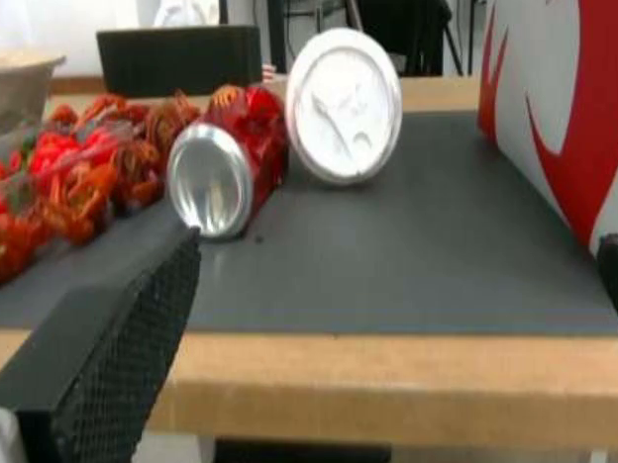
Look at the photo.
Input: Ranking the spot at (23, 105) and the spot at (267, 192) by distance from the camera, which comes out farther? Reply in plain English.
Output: Of the spot at (23, 105) and the spot at (267, 192), the one sitting further away is the spot at (23, 105).
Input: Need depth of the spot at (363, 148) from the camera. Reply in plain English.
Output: The spot at (363, 148) has a depth from the camera of 36.3cm.
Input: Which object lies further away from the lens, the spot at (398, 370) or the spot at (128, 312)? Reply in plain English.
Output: Of the spot at (398, 370) and the spot at (128, 312), the camera is farther from the spot at (398, 370).
